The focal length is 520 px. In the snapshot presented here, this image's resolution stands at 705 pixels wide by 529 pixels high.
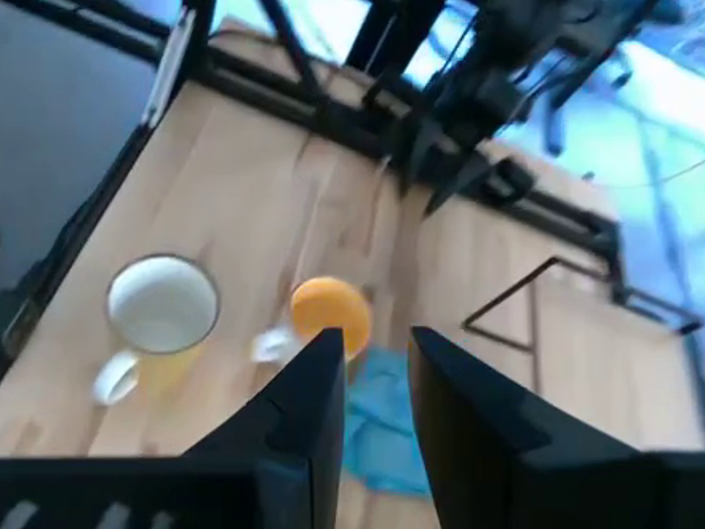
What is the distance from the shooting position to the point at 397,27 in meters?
1.032

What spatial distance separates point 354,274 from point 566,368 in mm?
274

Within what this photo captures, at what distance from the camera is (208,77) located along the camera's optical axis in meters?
0.746

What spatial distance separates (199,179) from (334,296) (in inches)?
10.53

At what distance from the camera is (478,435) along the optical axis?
6.9 centimetres

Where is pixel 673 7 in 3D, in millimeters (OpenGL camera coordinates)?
(1872, 1502, -3071)

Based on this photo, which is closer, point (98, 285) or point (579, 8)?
point (579, 8)

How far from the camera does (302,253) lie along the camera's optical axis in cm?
66.1

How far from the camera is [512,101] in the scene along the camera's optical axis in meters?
0.477

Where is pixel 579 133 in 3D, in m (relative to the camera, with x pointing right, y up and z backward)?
(1.253, 0.725, -2.911)

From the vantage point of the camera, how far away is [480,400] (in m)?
0.073

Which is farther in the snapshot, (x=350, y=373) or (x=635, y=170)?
(x=635, y=170)

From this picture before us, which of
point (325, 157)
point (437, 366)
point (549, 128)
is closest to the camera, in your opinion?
point (437, 366)

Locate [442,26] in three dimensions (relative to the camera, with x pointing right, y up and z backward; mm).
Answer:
(174, 464, -1014)

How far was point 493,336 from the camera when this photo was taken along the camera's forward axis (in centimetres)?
70.9

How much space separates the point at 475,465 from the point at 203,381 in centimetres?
49.5

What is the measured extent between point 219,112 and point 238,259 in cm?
24.7

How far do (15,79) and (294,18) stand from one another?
147.2 cm

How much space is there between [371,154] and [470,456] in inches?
29.73

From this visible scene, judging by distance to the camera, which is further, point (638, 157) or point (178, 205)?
point (638, 157)

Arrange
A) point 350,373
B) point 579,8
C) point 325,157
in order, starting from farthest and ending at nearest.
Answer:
point 325,157, point 350,373, point 579,8

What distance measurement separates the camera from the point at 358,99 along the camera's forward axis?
33.68 inches

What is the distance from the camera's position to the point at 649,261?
253.1cm
